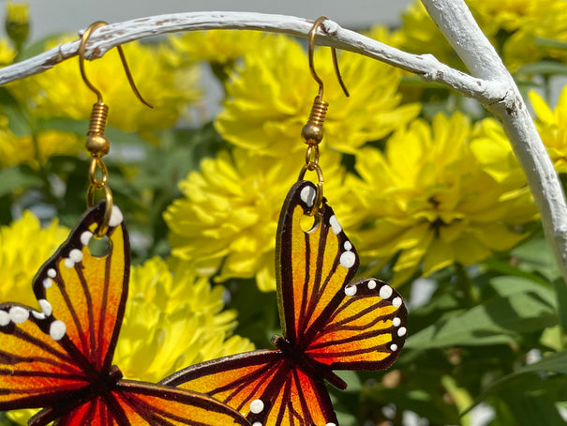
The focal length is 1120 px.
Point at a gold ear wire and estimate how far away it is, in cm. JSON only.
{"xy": [98, 130], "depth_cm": 16.2}
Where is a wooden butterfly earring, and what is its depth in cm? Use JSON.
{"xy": [84, 368], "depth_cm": 15.7}
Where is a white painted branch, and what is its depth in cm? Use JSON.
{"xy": [327, 36], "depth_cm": 15.8}
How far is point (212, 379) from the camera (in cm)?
16.4
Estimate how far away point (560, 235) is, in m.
0.19
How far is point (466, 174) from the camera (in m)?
0.22
